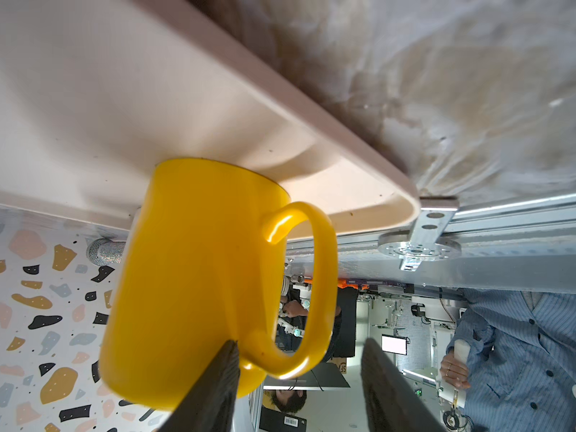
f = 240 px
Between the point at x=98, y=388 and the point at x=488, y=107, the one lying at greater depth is the point at x=98, y=388.
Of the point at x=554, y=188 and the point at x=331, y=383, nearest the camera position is the point at x=554, y=188.
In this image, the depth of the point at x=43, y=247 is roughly 574 mm.
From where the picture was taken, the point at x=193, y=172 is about 112 mm away.
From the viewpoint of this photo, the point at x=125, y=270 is 112 mm away.
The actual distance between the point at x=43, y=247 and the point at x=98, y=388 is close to 334 mm.
